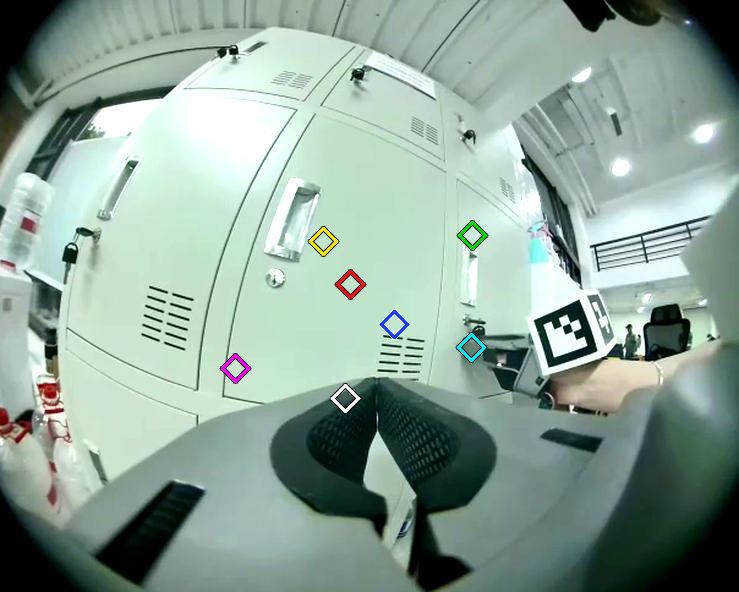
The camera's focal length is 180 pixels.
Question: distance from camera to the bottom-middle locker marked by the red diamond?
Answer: 23 centimeters

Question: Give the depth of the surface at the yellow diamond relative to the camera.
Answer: 22 centimeters

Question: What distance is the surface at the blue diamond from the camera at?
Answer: 24 centimeters

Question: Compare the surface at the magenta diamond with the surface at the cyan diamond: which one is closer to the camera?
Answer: the surface at the magenta diamond

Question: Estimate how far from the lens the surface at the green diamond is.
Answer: 31 centimeters

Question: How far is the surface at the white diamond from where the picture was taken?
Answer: 7 centimeters

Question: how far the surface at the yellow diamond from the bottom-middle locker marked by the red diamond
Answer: 6 centimeters

